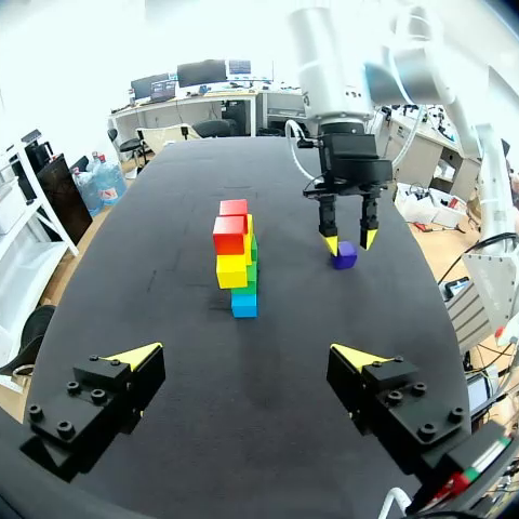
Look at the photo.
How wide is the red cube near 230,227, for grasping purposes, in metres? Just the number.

0.031

